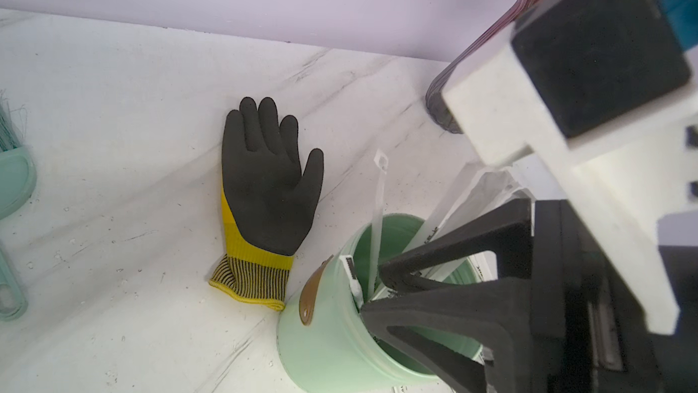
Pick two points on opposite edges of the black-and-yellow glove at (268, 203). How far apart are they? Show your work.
Physical size ~ 22.7 cm
Endpoints: (259, 303), (277, 108)
Size in the image = sqrt((277 - 259)**2 + (303 - 108)**2) = 196 px
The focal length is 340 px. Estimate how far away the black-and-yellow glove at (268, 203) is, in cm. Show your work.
Distance from the camera = focal length * physical size / size in the image = 340 * 22.7 / 196 = 39.4 cm
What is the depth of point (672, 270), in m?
0.112
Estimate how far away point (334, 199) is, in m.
0.424
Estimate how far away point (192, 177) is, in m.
0.363
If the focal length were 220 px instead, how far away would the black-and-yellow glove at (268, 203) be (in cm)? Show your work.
Distance from the camera = focal length * physical size / size in the image = 220 * 22.7 / 196 = 25.5 cm
